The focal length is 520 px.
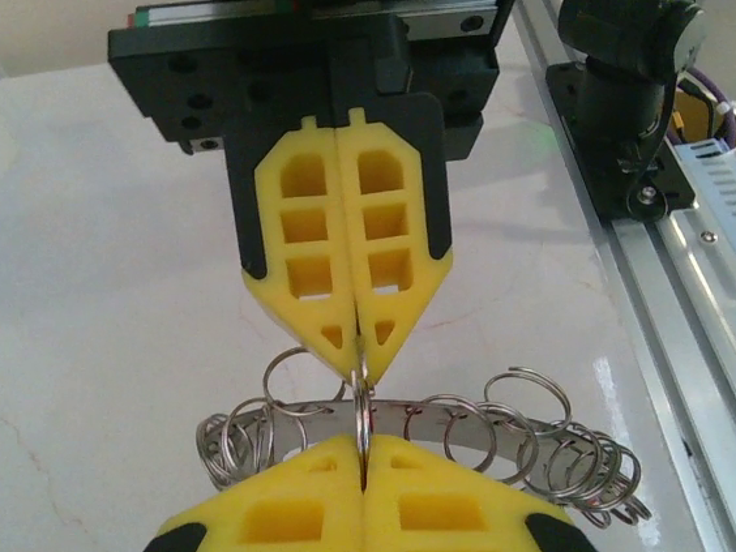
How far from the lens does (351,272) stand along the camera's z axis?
12.1cm

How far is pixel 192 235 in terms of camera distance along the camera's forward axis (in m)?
0.442

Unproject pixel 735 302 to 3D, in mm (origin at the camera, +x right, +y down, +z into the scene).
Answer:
(240, 17, 337)

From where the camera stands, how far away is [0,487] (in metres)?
0.326

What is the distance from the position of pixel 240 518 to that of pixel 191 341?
33.1 centimetres

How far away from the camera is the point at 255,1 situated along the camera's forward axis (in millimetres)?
122

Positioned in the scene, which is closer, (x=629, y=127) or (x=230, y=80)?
(x=230, y=80)

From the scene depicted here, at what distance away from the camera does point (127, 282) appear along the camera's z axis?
0.418m

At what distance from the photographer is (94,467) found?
32.6 centimetres

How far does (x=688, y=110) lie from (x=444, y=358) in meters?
0.320

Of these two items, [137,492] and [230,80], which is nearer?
[230,80]

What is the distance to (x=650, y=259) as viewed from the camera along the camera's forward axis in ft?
1.201

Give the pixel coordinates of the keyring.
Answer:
(441, 420)

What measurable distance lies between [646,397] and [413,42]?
0.266m

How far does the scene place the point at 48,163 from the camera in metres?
0.536

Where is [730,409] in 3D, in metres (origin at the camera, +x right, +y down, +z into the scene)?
(0.209, 0.077, 0.298)

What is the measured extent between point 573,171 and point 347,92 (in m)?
0.358

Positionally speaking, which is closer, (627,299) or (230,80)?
(230,80)
